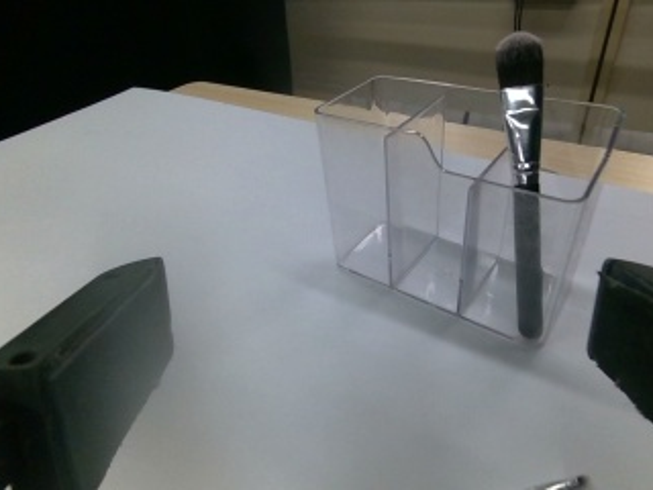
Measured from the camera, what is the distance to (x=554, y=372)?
0.20 m

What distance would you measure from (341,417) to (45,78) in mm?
969

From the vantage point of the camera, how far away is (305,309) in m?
0.25

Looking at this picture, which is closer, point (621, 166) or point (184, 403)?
point (184, 403)

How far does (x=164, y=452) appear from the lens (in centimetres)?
19.5

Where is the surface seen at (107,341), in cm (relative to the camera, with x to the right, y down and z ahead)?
(-3.4, 1.5, 6.9)

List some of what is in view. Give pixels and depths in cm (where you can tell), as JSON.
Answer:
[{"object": "dark makeup brush", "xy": [523, 205], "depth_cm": 17.1}, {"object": "clear three-compartment organizer", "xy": [419, 205]}]

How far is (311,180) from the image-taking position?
0.36m

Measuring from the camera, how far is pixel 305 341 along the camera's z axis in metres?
0.23

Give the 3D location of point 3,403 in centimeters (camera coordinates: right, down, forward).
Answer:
(-4.1, 2.0, 5.8)

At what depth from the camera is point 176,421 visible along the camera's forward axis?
20.6 cm

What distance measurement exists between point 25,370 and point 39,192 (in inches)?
16.31

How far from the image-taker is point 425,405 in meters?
0.20

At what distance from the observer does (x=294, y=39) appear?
1.65m

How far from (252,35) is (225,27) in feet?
0.28

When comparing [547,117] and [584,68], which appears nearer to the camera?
[547,117]

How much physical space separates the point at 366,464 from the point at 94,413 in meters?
0.14
